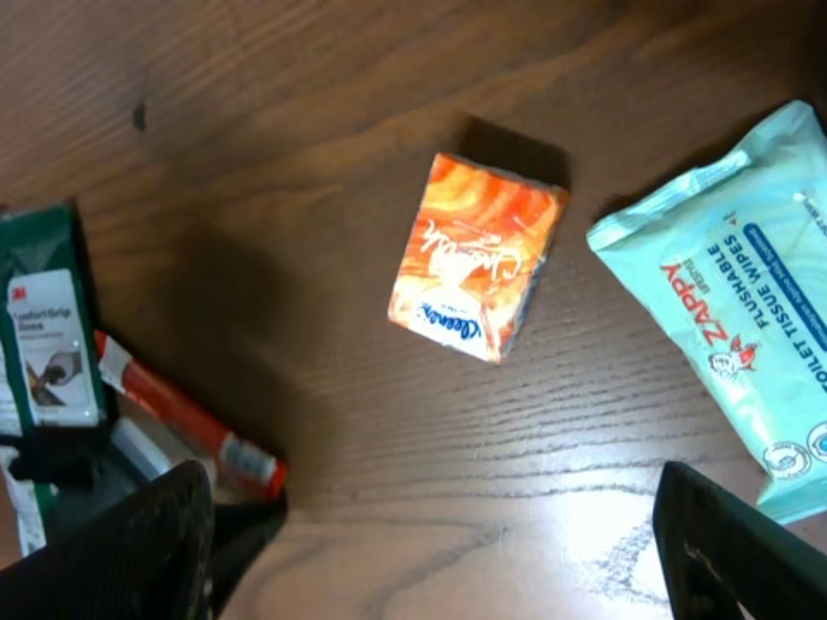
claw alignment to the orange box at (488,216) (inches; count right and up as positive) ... 0.9, 0.6
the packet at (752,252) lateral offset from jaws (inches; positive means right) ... 4.3
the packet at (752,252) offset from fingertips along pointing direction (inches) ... 4.3
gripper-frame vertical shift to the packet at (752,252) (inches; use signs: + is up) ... 0.4
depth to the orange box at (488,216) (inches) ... 8.4
